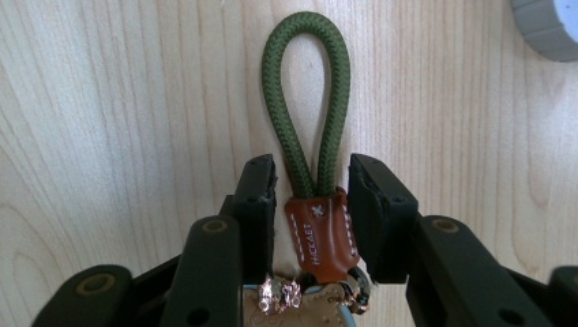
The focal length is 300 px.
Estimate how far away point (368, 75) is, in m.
0.11
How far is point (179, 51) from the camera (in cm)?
10.5
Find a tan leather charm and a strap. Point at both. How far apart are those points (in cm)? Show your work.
Tan leather charm: pixel (318, 217), depth ≈ 10.8 cm
Strap: pixel (310, 23), depth ≈ 10.3 cm
Offset across the image ≈ 6.8 cm
Depth offset = 10.8 − 10.3 = 0.5 cm
Total distance = √(offset across the image² + depth offset²) = √(6.8² + 0.5²) = 6.8 cm
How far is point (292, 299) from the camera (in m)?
0.12
